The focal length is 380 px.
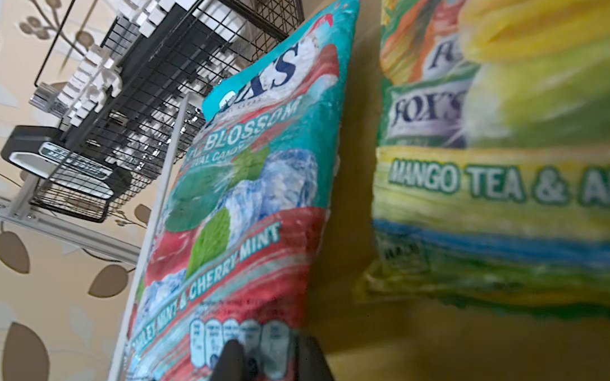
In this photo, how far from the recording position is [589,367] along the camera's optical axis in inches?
3.09

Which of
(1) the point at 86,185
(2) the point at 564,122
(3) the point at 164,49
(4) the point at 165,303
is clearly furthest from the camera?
(1) the point at 86,185

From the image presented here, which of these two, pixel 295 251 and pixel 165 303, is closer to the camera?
pixel 295 251

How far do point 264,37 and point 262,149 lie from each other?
0.147 meters

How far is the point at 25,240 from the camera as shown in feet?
2.662

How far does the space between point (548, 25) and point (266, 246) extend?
2.92 inches

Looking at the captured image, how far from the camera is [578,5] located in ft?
0.223

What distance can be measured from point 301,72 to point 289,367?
0.308ft

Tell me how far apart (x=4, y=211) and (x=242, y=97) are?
34.81 inches

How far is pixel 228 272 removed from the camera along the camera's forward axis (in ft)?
0.334

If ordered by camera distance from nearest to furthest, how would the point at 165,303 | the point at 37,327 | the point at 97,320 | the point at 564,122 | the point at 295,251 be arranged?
1. the point at 564,122
2. the point at 295,251
3. the point at 165,303
4. the point at 37,327
5. the point at 97,320

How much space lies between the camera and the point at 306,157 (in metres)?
0.109

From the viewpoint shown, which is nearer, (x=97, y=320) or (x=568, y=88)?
(x=568, y=88)

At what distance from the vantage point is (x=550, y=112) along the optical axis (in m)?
0.069

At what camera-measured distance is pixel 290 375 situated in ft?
0.282

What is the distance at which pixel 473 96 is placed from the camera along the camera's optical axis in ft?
0.265

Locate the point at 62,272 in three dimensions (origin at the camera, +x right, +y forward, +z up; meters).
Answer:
(-0.562, 0.847, -0.176)

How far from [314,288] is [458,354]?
5.1 centimetres

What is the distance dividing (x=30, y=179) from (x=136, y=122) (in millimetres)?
533

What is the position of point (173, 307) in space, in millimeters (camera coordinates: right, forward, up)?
(-39, 113, -32)

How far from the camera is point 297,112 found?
12.2 cm

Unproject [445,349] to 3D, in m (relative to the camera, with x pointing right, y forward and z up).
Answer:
(0.033, 0.098, -0.035)
